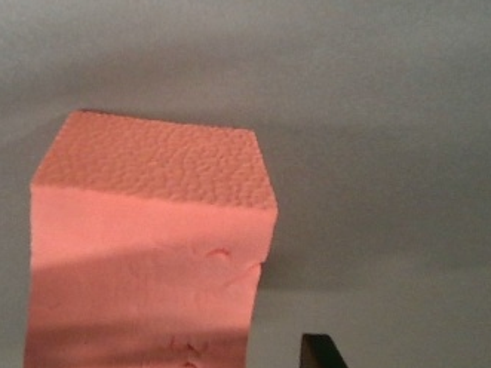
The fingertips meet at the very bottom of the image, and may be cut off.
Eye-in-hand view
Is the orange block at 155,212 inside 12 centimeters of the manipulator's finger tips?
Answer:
yes
